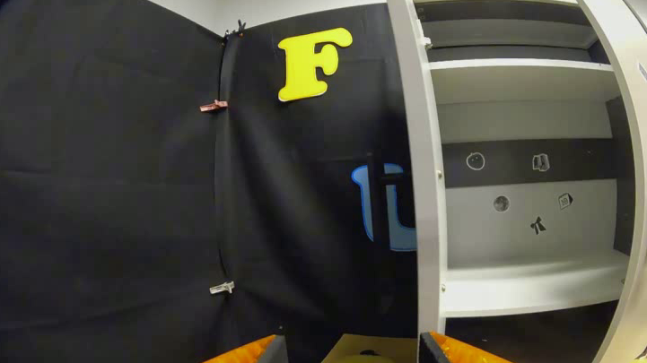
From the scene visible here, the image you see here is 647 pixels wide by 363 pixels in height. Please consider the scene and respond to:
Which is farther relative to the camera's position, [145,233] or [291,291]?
[291,291]

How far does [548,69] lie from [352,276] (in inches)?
34.60

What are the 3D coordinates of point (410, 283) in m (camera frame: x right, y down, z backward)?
(0.287, 0.387, -0.870)

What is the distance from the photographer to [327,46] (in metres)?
1.023

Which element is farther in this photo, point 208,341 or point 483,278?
point 208,341

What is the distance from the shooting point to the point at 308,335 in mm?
908

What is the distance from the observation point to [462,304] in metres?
0.404

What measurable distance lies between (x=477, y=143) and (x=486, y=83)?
0.198m

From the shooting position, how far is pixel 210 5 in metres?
1.141

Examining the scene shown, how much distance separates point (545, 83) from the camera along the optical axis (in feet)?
1.426

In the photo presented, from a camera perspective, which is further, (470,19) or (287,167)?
(287,167)

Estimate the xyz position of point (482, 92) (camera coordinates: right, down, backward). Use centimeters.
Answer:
(35.2, -23.8, -55.2)

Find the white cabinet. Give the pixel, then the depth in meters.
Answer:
[533,285], 0.413 meters

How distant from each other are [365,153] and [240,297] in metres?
0.718

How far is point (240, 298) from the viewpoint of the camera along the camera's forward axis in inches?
35.94

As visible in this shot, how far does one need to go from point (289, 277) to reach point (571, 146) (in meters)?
0.993

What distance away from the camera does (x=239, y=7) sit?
1192 mm

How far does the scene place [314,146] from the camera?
988mm
